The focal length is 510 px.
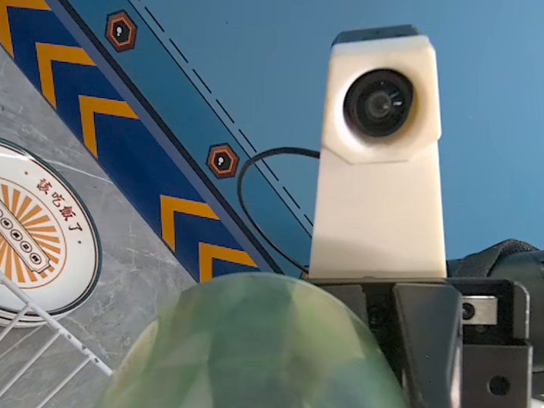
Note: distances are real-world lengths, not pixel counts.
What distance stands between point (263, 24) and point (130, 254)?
0.297 metres

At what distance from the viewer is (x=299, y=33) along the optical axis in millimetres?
621

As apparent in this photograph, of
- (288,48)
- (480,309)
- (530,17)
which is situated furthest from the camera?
(288,48)

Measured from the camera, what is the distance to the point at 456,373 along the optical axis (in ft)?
0.481

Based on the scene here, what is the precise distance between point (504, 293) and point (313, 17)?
48.3 centimetres

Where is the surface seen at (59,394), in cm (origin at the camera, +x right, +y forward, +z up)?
(-19.0, 43.2, -15.9)

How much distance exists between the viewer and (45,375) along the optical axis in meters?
0.431

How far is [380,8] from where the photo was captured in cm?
59.3

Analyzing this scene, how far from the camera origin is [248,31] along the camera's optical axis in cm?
63.5

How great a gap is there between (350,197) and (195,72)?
0.523m

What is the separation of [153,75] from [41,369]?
382 millimetres

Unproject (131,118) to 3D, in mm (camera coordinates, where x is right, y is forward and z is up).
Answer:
(-192, 704, 103)

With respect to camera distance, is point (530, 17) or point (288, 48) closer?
point (530, 17)

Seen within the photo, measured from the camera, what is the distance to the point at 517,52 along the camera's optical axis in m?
0.572

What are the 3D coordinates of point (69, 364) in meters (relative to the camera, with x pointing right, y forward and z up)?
(-0.190, 0.456, -0.141)

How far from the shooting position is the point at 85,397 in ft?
1.468

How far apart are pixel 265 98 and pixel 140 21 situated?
0.585 ft

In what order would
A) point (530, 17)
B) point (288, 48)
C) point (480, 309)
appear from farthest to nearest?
point (288, 48) → point (530, 17) → point (480, 309)

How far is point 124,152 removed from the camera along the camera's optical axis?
0.722 meters

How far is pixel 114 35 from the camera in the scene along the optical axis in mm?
677

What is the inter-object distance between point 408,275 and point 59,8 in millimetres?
647
